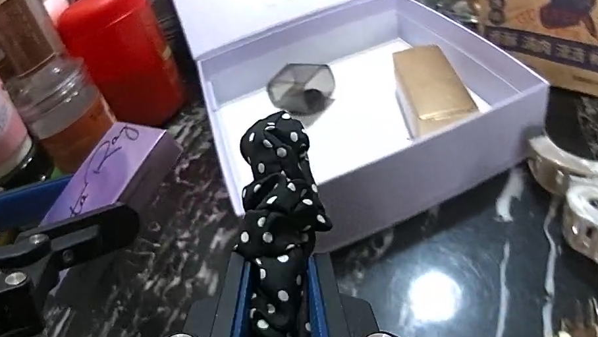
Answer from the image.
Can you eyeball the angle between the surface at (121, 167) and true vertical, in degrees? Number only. 78
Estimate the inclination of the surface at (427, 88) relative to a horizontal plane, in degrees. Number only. 3
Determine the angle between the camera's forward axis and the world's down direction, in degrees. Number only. 48
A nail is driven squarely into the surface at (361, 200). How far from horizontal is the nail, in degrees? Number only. 3
